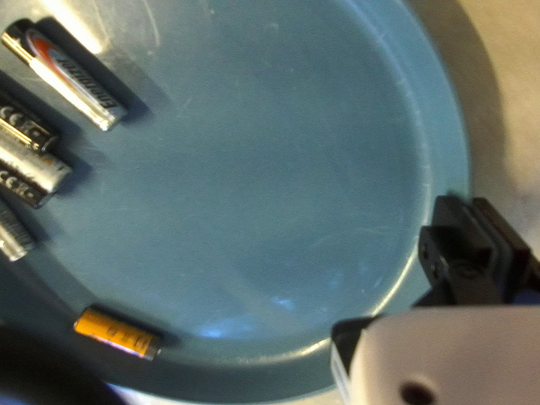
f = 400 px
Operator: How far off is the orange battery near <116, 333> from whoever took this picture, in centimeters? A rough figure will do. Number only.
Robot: 23
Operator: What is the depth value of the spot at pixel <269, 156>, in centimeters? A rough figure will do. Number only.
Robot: 17
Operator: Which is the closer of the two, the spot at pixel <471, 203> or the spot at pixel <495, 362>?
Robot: spot at pixel <495, 362>
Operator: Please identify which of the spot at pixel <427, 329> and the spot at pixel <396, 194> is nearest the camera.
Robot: spot at pixel <427, 329>
